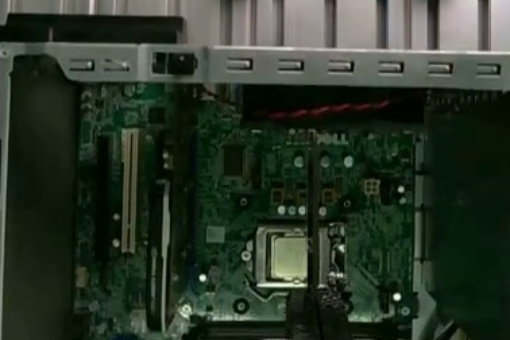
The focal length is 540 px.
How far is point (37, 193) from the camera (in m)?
0.293
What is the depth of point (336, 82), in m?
0.234
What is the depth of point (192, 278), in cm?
37.4
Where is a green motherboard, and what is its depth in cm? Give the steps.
Position in the image: (194, 196)
Opposite edges: (77, 239), (412, 248)
Span in the image = sqrt((412 - 77)^2 + (248 - 239)^2) = 335 px
Physical span ≈ 24.1 cm
Distance from the camera = focal length * physical span / span in the image = 540 * 24.1 / 335 = 38.8 cm
